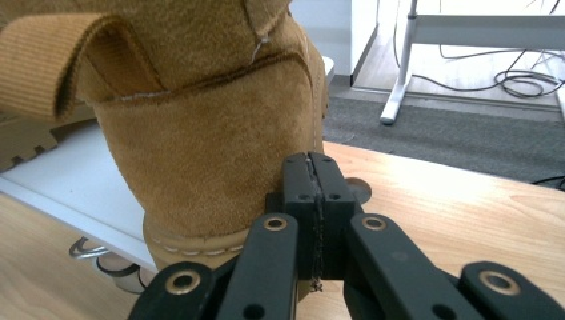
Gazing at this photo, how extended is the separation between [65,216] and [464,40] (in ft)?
5.493

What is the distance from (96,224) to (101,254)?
0.353 feet

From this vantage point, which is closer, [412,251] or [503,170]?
[412,251]

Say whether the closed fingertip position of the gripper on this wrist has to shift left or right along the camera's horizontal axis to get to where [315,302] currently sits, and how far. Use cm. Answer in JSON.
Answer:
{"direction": "right", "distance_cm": 2.5}

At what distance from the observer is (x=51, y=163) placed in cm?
24.5

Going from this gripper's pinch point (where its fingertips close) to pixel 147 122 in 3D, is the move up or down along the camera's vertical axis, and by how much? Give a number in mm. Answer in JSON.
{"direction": "up", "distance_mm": 20}

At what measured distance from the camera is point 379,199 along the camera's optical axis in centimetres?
37.7

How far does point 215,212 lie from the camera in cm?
12.7

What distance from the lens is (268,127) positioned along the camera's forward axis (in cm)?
12.0

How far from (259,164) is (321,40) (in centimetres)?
163.5

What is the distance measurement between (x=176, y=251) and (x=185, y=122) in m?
0.063

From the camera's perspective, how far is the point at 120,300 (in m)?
0.326

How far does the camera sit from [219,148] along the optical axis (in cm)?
11.5

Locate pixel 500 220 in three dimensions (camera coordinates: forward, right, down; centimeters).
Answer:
(33.2, 25.2, 7.1)

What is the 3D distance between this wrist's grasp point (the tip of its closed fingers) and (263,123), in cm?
2.7

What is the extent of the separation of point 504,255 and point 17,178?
1.521 feet

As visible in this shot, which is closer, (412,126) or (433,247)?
(433,247)

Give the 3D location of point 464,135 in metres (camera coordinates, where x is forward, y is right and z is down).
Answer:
(1.309, 0.830, -0.109)

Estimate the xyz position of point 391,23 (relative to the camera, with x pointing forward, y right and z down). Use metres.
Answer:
(2.145, 0.814, -1.013)

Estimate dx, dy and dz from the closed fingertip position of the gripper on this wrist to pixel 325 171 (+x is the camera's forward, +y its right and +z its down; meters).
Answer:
(-0.018, 0.005, -0.003)

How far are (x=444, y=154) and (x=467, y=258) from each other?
3.531 ft

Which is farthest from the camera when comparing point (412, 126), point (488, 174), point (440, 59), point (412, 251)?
point (440, 59)

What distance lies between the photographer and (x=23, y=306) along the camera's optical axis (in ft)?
1.108

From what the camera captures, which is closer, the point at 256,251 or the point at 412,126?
the point at 256,251

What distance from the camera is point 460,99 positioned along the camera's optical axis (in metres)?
1.498

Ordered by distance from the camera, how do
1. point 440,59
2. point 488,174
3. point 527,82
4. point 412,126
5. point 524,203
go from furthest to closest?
point 440,59 → point 527,82 → point 412,126 → point 488,174 → point 524,203

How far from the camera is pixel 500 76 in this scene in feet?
5.216
